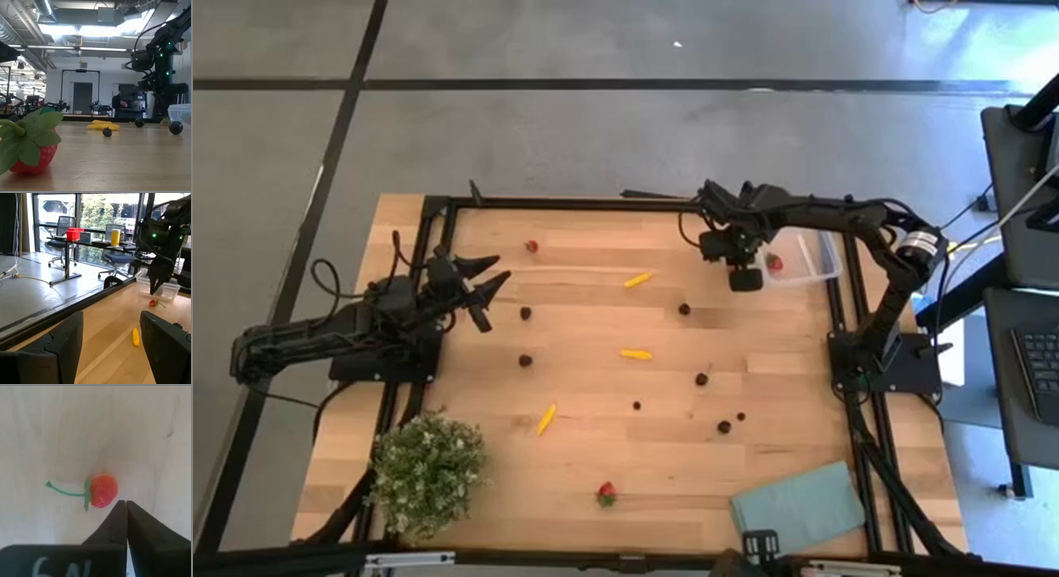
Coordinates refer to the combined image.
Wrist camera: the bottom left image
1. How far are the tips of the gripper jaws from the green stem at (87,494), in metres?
The gap is 0.04m.
